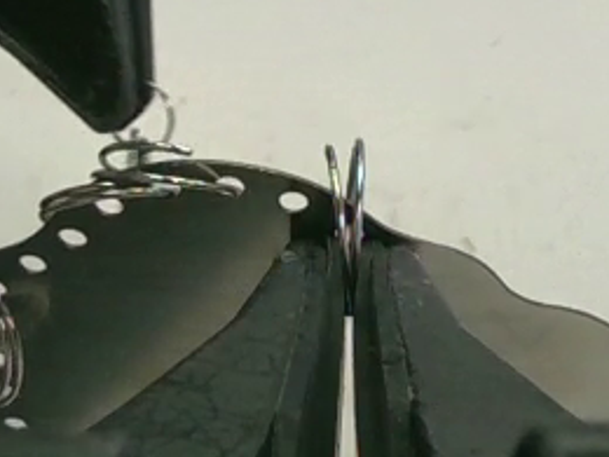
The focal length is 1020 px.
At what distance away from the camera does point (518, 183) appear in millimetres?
616

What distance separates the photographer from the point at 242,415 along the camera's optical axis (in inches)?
3.38

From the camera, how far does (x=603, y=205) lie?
0.61 metres

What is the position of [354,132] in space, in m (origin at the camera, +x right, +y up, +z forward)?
(0.032, 0.060, 0.626)

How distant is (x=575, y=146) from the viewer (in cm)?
66.4

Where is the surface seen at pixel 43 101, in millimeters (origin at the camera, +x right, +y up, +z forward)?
(-148, 73, 586)

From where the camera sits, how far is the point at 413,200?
22.84 inches

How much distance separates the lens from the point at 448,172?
0.61 meters

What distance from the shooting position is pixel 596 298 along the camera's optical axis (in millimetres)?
542

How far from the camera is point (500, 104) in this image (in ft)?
2.27

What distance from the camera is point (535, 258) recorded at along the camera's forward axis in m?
0.56

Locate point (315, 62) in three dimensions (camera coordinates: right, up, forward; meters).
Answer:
(0.008, 0.113, 0.685)
